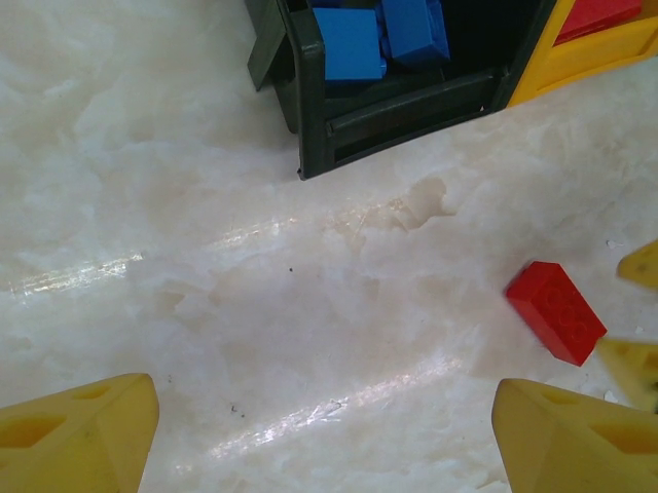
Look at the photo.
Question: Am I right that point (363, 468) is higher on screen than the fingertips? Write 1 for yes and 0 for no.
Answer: 0

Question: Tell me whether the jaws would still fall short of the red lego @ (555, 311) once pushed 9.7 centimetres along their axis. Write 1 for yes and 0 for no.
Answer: 1

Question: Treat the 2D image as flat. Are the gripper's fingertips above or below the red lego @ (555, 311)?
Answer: below

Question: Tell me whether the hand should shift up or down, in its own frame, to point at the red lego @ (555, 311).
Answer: down

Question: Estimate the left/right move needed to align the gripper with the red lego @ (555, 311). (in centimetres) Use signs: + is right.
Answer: 14.2

